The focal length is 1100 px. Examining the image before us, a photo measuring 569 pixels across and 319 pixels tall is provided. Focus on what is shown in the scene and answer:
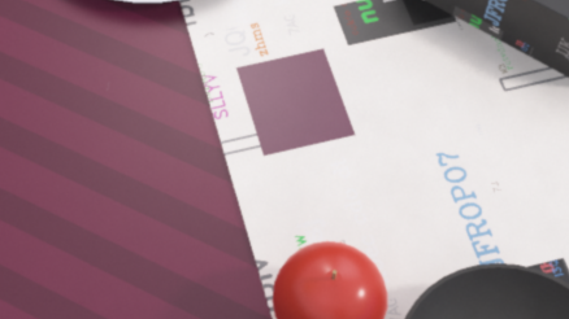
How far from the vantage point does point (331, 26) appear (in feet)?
2.79

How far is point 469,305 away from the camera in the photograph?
73.2 cm

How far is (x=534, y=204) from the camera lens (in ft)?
2.57

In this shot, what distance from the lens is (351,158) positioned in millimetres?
796

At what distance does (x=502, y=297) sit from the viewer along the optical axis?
2.405 feet

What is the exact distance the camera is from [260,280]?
2.467 ft
